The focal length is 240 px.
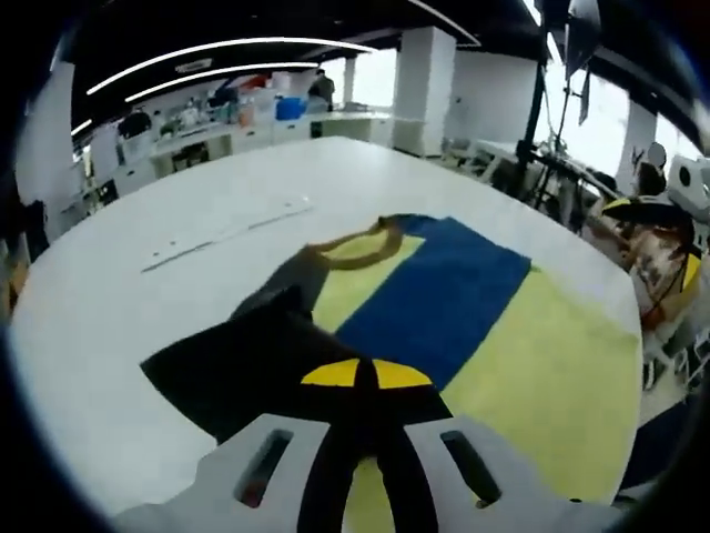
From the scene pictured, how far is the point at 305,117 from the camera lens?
215.9 cm

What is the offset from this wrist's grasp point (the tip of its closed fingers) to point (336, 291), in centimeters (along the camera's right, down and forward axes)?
(-2.4, -2.3, 9.7)

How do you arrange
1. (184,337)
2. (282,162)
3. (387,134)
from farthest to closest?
(387,134) > (282,162) > (184,337)

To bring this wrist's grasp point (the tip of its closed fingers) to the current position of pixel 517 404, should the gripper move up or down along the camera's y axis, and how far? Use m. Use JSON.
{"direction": "down", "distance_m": 0.067}

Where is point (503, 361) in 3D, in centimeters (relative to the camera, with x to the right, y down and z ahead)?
(12.4, 8.9, 17.1)

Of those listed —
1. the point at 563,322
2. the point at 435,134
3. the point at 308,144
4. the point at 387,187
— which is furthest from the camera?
the point at 435,134

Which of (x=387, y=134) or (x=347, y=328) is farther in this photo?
(x=387, y=134)

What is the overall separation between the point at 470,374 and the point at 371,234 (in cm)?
20.3

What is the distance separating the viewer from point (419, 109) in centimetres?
312.4

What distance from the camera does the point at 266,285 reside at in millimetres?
222

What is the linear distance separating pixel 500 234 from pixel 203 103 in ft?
20.085

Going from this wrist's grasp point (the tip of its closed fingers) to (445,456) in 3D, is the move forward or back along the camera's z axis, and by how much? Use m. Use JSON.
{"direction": "back", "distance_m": 0.079}

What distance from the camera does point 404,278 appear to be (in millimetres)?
238

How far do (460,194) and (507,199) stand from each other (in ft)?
0.467

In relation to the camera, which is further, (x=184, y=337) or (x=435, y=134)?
(x=435, y=134)

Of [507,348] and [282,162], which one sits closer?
[507,348]

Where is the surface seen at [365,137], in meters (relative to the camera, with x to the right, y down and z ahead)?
(0.007, -1.503, 2.543)

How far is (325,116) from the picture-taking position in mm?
2360

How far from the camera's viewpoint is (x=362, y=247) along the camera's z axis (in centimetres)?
27.7

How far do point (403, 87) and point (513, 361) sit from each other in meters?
4.270

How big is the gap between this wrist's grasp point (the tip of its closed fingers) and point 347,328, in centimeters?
6.7

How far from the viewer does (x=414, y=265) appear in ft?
0.829

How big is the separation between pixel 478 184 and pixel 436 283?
0.431 metres

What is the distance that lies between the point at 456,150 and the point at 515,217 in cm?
285.8

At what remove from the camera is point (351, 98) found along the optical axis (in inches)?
173.77

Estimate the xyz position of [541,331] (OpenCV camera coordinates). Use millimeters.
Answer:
(192, 75, 194)

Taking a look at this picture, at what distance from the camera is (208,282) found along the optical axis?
21.9cm
